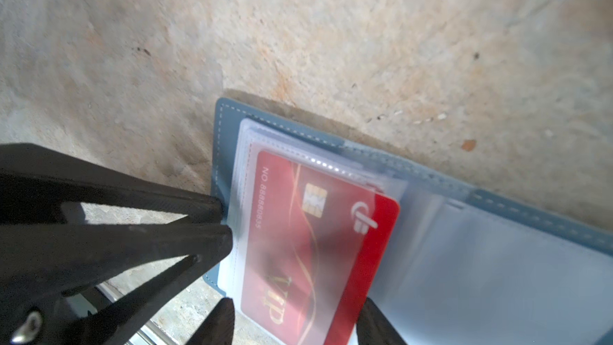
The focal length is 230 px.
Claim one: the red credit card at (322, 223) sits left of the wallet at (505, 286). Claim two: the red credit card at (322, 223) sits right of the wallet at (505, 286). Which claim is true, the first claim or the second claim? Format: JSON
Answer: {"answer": "the first claim"}
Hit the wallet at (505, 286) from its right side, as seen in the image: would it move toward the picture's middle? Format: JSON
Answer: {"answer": "yes"}
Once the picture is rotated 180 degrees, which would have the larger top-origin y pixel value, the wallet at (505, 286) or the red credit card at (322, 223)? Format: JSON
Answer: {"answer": "the red credit card"}
